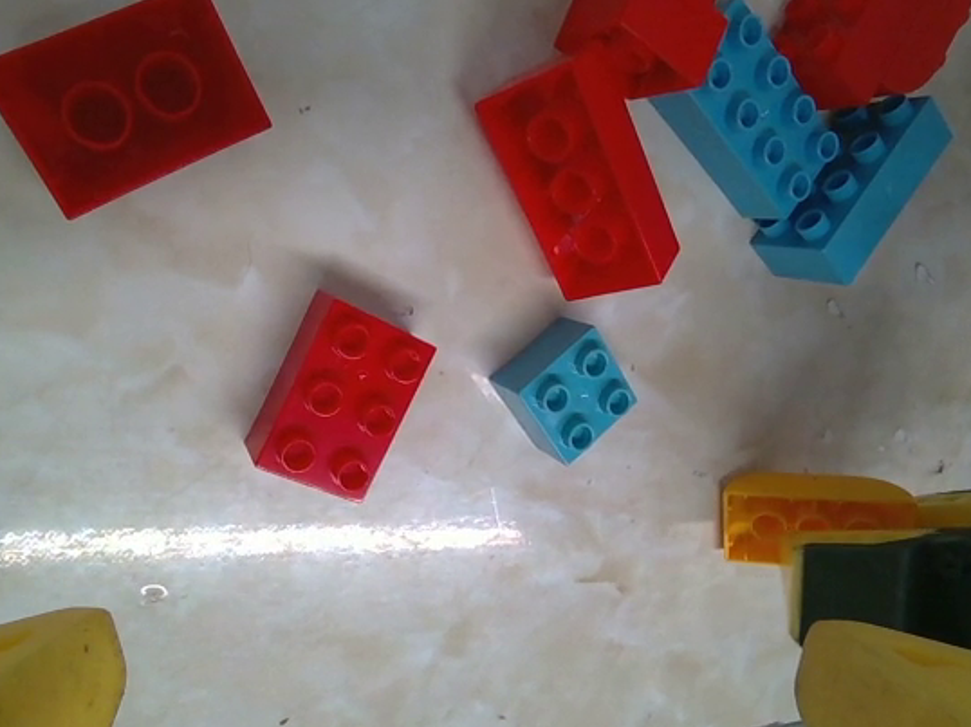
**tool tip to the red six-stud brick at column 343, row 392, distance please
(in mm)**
100 mm.

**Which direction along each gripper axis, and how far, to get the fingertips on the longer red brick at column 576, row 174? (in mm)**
Right: 31 mm, up: 41 mm, forward: 128 mm.

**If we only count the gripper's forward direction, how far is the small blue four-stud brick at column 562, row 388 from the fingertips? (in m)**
0.118 m.

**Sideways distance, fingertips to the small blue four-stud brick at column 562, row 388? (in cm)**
Right: 2.9 cm.

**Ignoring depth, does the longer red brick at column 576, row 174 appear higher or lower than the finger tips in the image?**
Higher.

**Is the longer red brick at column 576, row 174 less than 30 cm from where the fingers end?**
Yes.

